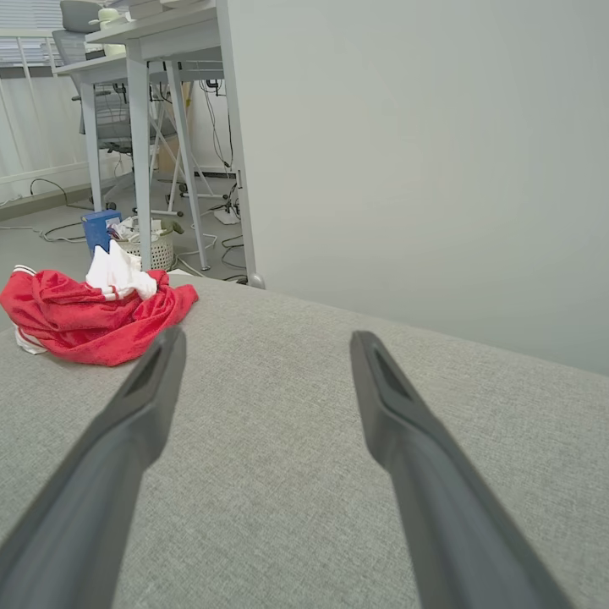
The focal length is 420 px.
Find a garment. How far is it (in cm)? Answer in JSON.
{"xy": [97, 331], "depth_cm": 39.4}
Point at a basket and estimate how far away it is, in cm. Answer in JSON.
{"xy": [165, 246], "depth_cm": 161.1}
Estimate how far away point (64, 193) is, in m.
3.130
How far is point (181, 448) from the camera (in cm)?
27.9
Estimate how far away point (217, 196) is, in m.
2.722
